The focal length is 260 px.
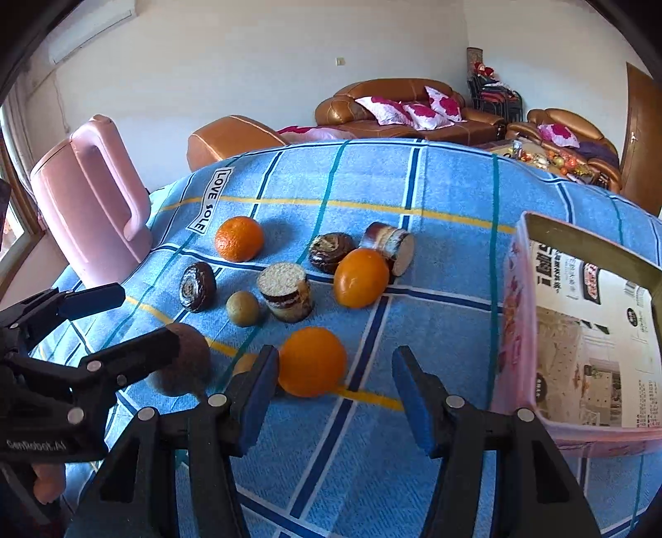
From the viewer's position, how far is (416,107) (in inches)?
73.01

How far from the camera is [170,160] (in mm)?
1591

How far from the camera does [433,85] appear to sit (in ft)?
6.992

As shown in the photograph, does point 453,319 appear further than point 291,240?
No

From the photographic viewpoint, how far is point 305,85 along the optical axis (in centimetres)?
179.9

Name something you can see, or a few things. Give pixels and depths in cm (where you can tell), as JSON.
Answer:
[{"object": "open pink tin", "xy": [579, 331]}, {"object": "mandarin", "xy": [239, 239], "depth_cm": 20.7}, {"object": "orange", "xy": [313, 361], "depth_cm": 11.9}, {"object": "pink kettle", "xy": [91, 207]}, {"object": "small greenish-brown fruit", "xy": [243, 307], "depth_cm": 16.3}]

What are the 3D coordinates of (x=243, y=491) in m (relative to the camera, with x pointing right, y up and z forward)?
(-0.046, -0.106, 0.092)

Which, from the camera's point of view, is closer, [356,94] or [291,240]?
[291,240]

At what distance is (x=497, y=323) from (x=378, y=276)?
0.087 metres

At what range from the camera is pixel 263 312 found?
0.596ft

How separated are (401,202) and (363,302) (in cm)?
10.7

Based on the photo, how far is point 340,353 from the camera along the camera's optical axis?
0.127 meters

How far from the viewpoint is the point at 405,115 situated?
172.7 centimetres

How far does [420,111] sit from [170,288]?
8.049 feet

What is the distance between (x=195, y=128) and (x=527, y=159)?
2432 millimetres

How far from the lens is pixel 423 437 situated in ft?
0.215

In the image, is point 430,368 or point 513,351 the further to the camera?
point 430,368

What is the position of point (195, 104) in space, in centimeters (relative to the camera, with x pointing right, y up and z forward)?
(-110.5, 143.6, 142.3)
